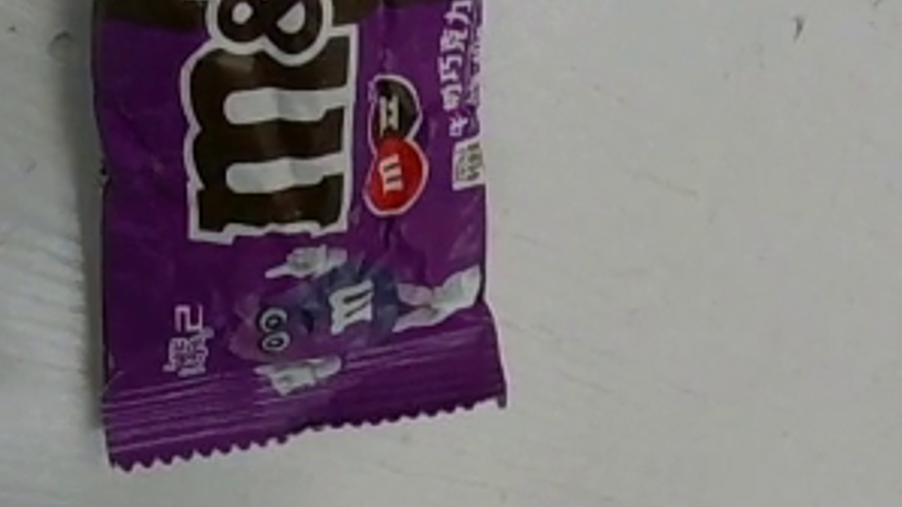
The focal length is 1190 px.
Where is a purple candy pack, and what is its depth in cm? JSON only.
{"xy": [294, 43], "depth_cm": 14.9}
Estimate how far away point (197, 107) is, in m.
0.15
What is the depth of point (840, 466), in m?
0.28
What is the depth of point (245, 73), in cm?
15.0
